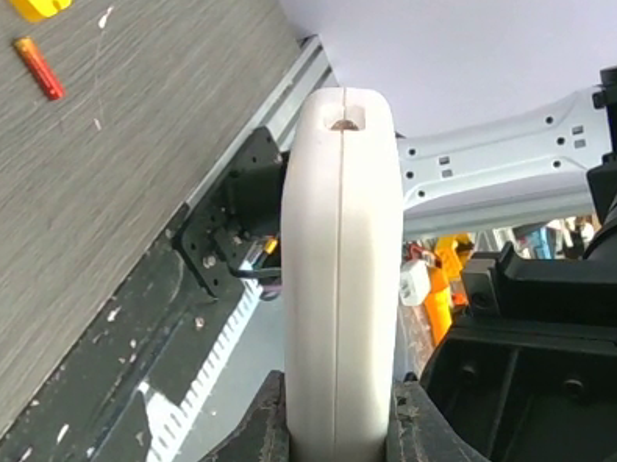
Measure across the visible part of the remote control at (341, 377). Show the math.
Real size ~ 1.6 cm
Edges: (286, 377), (392, 377)
Apparent size = 392 - 286 = 106 px
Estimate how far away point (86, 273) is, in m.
0.48
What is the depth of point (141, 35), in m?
0.55
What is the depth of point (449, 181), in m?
0.55
